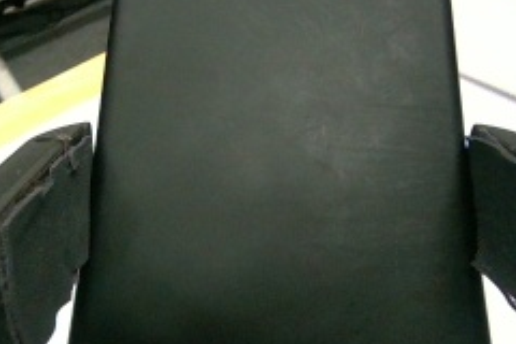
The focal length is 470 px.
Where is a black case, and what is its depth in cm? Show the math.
Position in the image: (280, 280)
Edge pixels: (99, 134), (461, 134)
Span in the image = 461 - 99 = 362 px
Physical span ≈ 6.8 cm
Depth = focal length · physical span / span in the image = 470 · 6.8 / 362 = 8.8 cm
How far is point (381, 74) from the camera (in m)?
0.090
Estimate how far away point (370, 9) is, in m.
0.094
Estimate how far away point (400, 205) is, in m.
0.083
